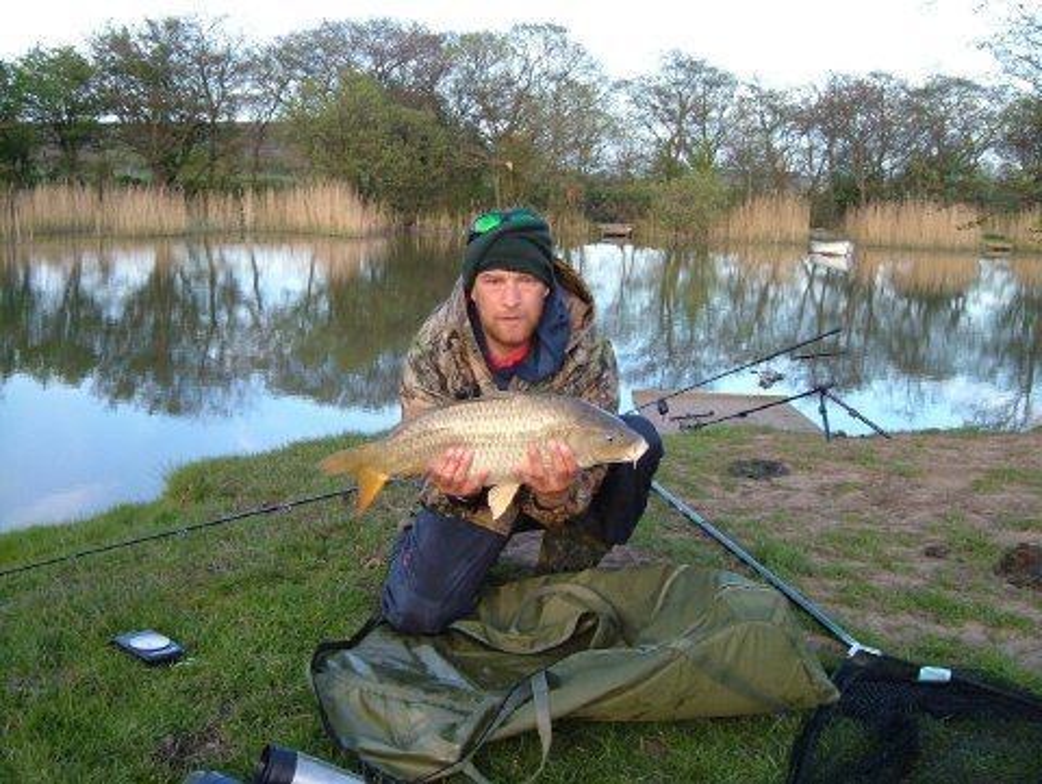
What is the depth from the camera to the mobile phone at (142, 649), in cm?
249.6
